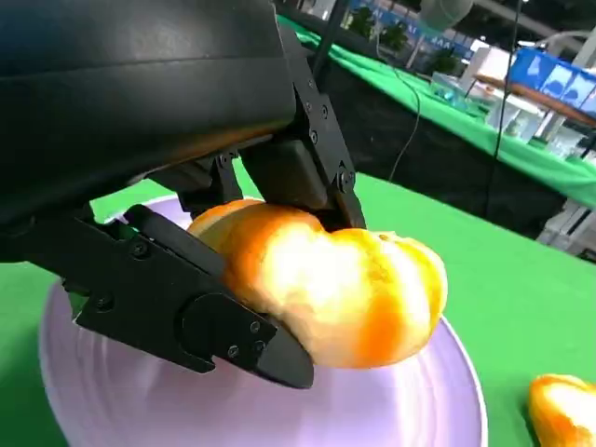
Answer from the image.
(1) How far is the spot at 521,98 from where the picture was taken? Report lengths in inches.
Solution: 32 in.
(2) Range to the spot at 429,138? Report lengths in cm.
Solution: 75 cm.
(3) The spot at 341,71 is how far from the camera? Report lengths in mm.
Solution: 710 mm.
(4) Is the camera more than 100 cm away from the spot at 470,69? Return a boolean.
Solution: True
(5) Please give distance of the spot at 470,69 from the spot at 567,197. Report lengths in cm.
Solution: 145 cm.
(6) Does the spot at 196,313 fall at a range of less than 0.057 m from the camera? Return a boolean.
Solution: False
